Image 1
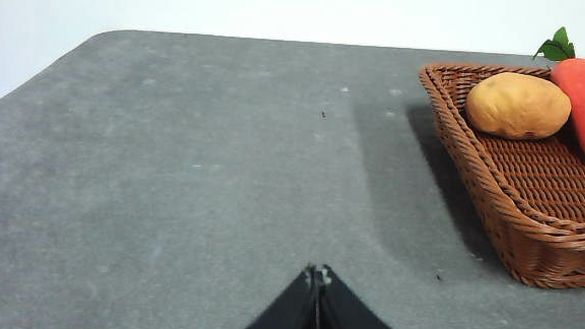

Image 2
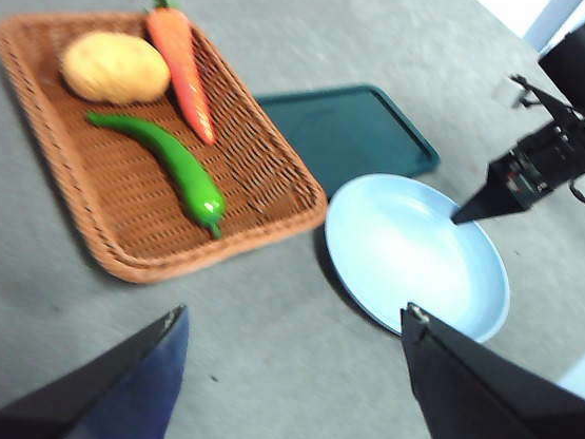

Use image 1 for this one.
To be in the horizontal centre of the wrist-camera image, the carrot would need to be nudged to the left.
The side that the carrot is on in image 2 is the left.
